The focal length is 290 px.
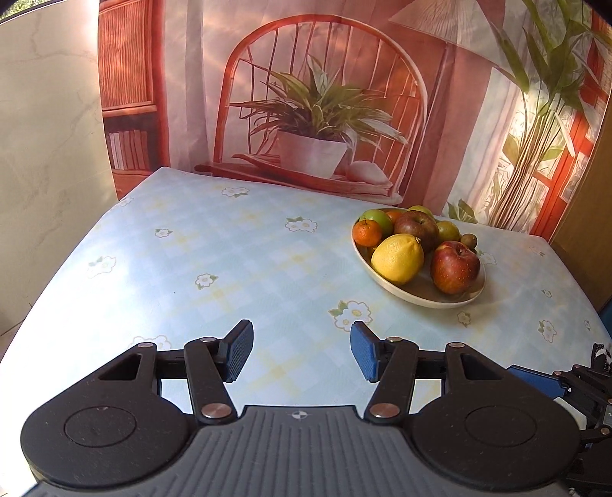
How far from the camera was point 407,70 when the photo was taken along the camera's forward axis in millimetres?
414

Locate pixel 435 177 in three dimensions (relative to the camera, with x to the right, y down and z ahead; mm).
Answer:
(298, -176, 560)

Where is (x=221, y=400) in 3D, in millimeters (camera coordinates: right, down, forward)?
(-20, 36, 63)

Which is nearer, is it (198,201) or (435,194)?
(198,201)

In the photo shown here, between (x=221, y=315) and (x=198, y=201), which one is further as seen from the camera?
(x=198, y=201)

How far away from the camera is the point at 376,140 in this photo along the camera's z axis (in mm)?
515

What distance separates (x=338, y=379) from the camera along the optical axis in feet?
0.766

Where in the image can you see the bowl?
(421, 298)

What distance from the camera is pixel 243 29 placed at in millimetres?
392

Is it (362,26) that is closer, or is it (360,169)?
(362,26)

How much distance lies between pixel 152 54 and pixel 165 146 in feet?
0.726

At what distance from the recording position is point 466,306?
31.5 cm

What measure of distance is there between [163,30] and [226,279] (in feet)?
1.703

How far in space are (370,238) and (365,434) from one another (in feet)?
0.949

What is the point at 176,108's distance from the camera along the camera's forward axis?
19.89 inches

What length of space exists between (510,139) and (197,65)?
67.8 cm

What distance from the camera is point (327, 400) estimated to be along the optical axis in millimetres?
216

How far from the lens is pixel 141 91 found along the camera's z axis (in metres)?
0.474
